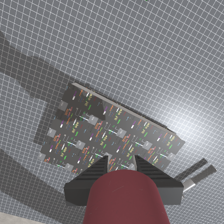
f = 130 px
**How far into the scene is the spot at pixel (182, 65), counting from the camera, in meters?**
~0.207 meters

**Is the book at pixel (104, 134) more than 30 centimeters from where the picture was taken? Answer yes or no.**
No

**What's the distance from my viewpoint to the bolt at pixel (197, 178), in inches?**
~10.0 inches

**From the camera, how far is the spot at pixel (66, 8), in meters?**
~0.188 meters

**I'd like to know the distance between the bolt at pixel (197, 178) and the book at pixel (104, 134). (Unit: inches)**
~8.7 inches

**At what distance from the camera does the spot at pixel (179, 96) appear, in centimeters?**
~22.2 centimeters

